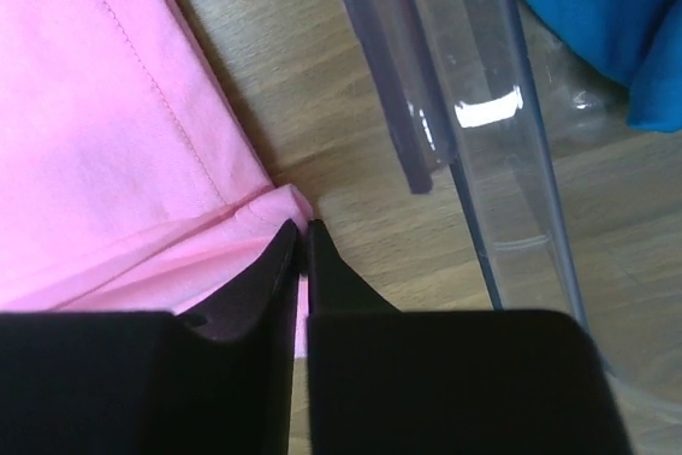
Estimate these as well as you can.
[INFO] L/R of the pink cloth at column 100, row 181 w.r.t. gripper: left
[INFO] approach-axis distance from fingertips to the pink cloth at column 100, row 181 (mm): 22
